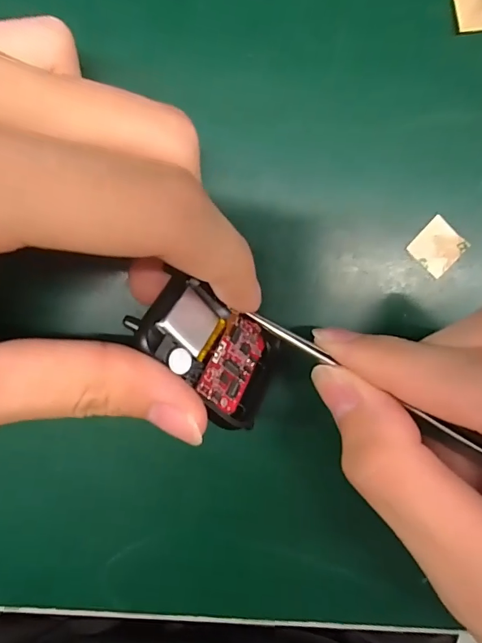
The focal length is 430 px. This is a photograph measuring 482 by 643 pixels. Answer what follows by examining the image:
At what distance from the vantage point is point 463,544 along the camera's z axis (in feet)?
0.330

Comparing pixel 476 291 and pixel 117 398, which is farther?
pixel 476 291

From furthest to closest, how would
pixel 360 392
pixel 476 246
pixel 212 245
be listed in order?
1. pixel 476 246
2. pixel 360 392
3. pixel 212 245

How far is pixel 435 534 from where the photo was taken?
10.3 cm

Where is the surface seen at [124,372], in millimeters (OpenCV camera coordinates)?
(-28, 12, 102)

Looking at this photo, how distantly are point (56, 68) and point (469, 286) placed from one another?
0.819 ft

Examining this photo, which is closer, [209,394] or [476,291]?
[209,394]

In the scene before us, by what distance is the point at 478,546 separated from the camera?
0.100 m

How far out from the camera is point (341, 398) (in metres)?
0.122

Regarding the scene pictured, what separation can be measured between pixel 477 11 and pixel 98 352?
15.4 cm

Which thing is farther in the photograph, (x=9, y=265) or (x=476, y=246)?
(x=476, y=246)

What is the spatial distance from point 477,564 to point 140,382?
87 millimetres

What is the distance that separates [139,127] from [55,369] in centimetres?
5.8

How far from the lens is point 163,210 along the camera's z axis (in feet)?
0.265

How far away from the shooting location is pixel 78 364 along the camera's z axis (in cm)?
10.0

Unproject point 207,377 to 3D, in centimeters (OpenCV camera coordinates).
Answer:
(-1.0, 1.6, 12.3)

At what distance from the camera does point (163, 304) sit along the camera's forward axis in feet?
0.385

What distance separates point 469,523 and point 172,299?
0.092m

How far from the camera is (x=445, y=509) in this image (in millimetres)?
103

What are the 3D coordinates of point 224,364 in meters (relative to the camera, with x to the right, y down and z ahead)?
(-0.005, 0.013, 0.127)

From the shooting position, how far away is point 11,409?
0.096m

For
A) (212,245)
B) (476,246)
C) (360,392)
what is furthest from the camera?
(476,246)
